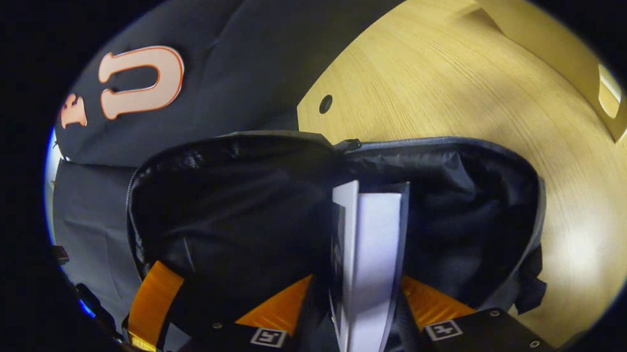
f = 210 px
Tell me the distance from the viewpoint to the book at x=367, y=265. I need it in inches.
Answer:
3.6 in.
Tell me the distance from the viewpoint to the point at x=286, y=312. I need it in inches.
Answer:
3.5 in.
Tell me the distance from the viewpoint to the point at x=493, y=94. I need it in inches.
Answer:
5.7 in.
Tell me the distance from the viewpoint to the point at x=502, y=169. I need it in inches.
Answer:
4.9 in.
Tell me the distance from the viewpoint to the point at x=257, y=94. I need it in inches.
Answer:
21.5 in.
